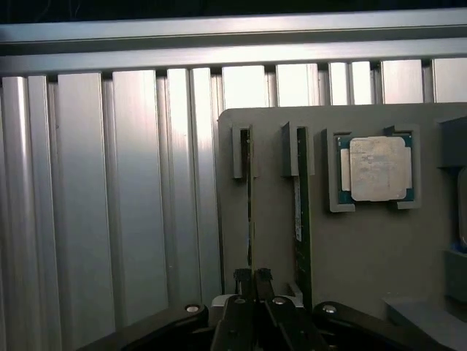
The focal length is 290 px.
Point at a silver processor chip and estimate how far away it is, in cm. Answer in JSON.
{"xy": [377, 168], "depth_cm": 19.3}
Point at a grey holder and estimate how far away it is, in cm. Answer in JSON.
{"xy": [350, 249], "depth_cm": 20.6}
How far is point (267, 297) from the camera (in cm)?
10.9
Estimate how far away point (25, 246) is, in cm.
20.8
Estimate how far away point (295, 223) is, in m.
0.20
